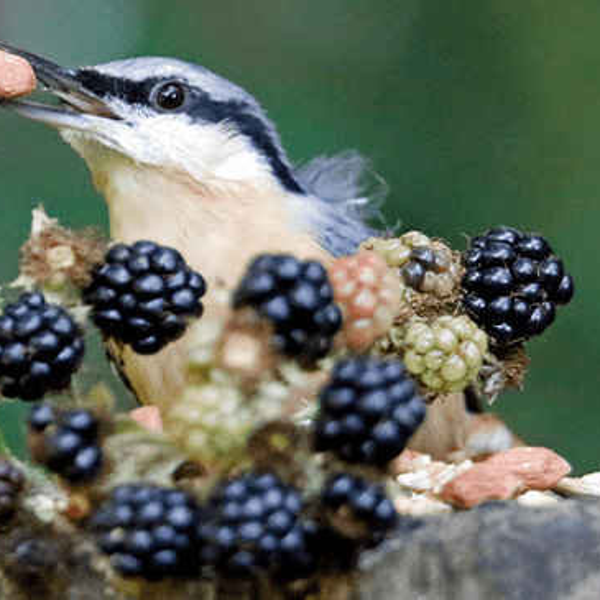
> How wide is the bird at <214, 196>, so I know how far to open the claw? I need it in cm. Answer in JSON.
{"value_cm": 4}
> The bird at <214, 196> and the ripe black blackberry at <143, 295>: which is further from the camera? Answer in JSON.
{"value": "bird"}
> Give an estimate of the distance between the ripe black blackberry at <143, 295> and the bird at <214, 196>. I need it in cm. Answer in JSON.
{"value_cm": 5}
